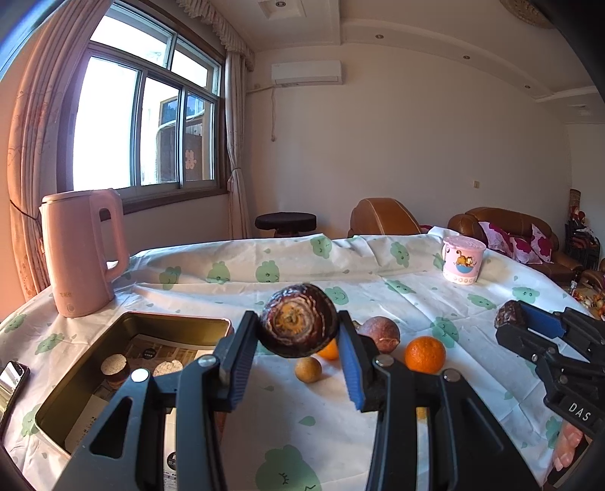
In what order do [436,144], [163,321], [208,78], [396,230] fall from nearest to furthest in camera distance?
[163,321]
[396,230]
[208,78]
[436,144]

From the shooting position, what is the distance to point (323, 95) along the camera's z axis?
2106 mm

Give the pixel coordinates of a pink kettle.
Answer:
(81,253)

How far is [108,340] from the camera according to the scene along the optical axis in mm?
183

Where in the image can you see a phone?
(10, 382)

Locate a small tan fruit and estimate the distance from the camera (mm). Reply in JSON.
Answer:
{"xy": [308, 369], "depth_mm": 197}

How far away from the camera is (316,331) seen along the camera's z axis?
102mm

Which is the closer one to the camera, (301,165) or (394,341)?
(394,341)

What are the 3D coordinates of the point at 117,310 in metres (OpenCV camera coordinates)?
(-0.301, 0.087, 0.299)

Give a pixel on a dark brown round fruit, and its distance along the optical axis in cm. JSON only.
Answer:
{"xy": [299, 325], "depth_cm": 10.4}

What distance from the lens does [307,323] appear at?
0.10 metres

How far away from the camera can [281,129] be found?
2.31 meters

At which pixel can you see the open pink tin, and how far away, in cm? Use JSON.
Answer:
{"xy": [125, 336], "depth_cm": 21.7}

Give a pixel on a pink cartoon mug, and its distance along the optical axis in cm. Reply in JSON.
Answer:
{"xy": [463, 261], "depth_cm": 37.7}

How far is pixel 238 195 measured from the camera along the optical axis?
2274 mm

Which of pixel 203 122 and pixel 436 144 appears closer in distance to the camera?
pixel 203 122

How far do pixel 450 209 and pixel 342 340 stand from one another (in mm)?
2888

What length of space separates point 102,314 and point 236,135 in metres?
2.24

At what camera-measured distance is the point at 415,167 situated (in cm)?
220.1

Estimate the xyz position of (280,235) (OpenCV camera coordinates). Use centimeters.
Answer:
(-15.1, -21.6, 218.6)

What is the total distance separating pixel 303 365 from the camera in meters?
0.20

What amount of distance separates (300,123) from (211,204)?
4.360 ft

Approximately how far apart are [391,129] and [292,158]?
1172 millimetres
